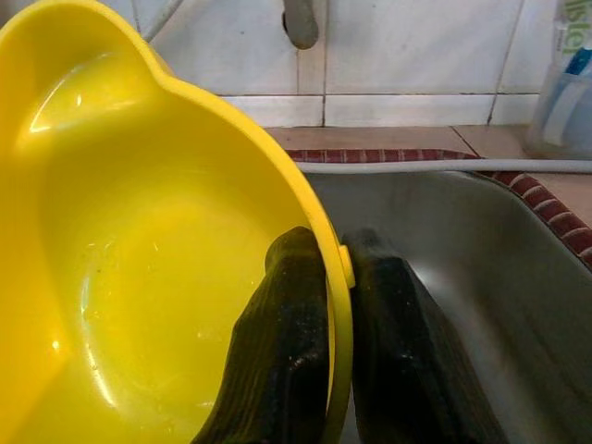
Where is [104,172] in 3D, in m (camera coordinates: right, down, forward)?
(-0.066, -0.016, 0.128)

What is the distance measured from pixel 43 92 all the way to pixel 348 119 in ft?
1.156

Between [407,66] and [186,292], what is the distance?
0.370 m

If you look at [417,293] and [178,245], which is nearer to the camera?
[417,293]

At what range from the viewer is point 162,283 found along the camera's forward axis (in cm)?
13.4

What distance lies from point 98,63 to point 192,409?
11.9 centimetres

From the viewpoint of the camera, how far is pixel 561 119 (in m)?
0.325

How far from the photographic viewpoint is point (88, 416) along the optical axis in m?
0.131

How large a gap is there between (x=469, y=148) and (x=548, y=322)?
18.6cm

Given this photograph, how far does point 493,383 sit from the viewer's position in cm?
32.4

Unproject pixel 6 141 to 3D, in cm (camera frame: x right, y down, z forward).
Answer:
(-9.6, -2.6, 12.3)

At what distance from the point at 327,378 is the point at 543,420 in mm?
318

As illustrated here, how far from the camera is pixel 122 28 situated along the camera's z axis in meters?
0.098

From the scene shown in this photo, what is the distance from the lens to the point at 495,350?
33.8cm

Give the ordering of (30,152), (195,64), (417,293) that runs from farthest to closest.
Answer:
(195,64) > (30,152) > (417,293)

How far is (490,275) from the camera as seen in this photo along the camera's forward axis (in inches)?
13.97

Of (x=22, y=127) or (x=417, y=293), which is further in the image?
(x=22, y=127)

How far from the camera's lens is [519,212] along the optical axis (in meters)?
0.323

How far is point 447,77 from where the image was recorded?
40.9cm

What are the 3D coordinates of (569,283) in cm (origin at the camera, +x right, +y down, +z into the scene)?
(20.3, 4.8, 27.0)

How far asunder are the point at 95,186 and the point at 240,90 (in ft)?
1.021

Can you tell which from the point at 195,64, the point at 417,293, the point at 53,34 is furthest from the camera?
the point at 195,64

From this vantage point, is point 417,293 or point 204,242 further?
point 204,242
